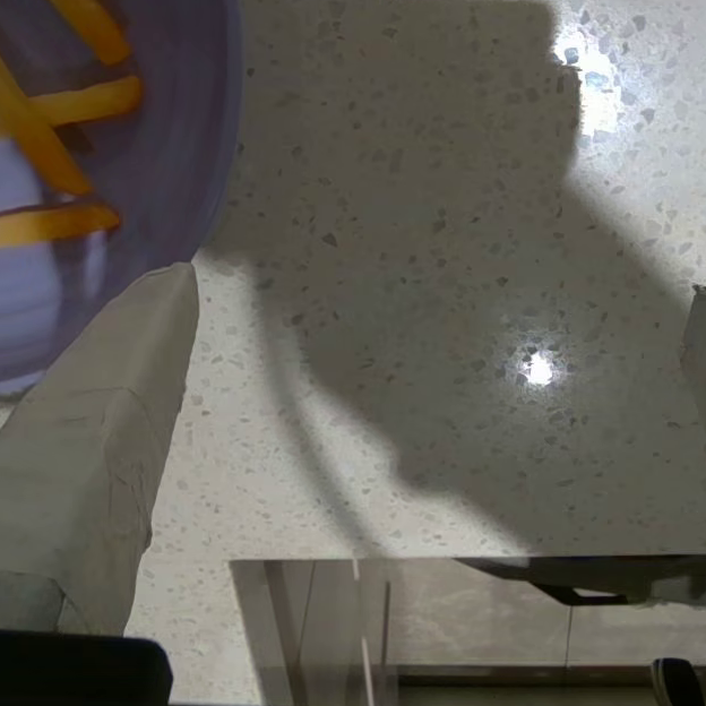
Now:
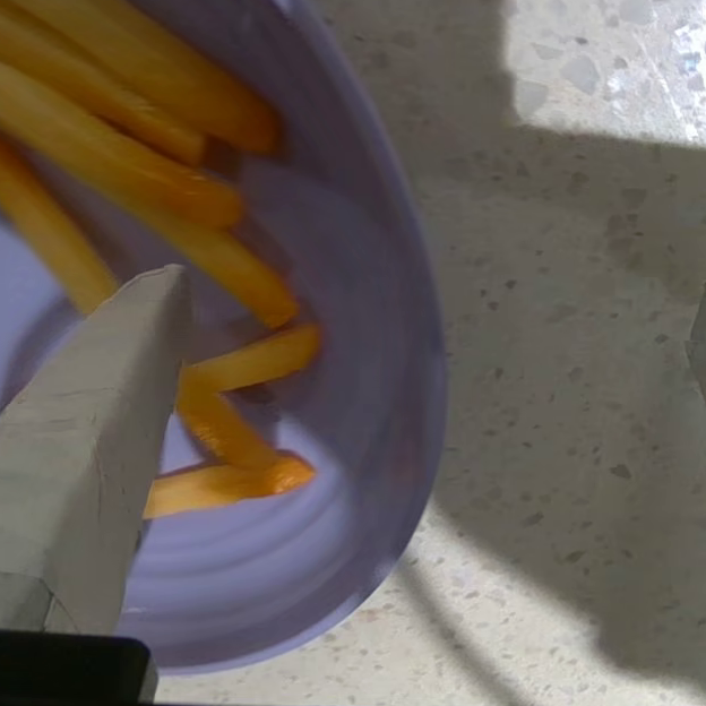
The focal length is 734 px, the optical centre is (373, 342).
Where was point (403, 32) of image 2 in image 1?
out of view
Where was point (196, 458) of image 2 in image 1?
out of view
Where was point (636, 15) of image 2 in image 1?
out of view
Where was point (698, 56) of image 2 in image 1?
out of view
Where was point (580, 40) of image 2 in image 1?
out of view
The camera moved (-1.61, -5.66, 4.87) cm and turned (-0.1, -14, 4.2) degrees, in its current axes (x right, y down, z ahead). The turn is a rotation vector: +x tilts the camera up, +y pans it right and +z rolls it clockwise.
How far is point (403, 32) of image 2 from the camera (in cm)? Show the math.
Match in image 1: out of view, so can't triangulate
Depth: about 11.8 cm
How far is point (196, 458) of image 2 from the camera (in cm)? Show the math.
Match in image 1: out of view, so can't triangulate
Depth: about 16.4 cm
